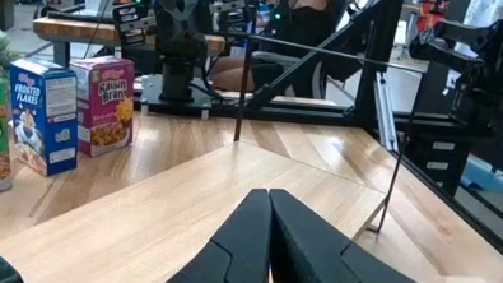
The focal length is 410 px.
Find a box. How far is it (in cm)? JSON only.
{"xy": [43, 82], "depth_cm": 44.5}
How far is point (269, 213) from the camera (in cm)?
8.8
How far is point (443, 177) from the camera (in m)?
0.85
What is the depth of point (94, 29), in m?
1.66
